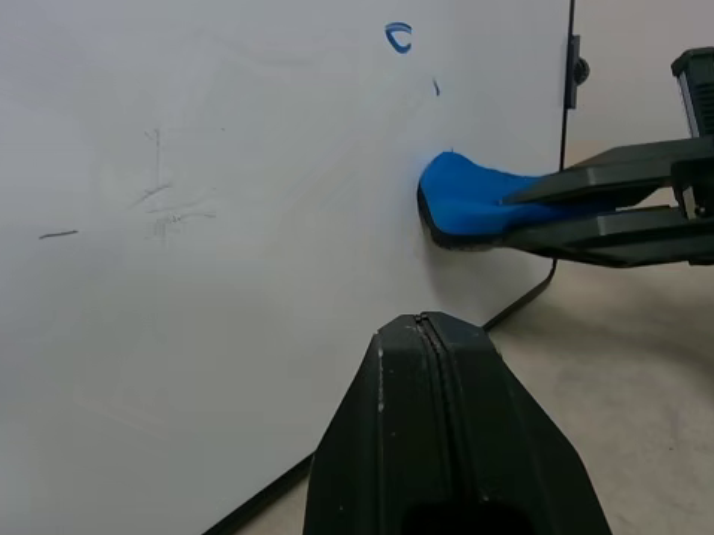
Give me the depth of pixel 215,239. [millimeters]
About 133mm.
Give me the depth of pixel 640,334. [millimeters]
About 259mm.
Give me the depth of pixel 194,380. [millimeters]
About 134mm.
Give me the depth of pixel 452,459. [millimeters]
About 62mm.
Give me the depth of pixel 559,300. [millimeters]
About 286mm.
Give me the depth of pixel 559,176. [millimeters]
About 192mm.
